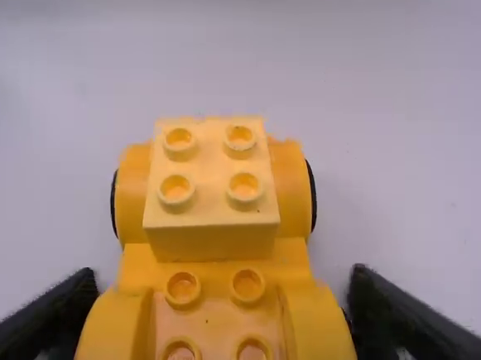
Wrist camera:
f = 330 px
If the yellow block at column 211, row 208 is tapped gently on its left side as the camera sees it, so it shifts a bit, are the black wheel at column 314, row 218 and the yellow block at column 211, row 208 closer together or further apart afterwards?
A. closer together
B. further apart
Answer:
A
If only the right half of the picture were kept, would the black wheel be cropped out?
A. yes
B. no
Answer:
B
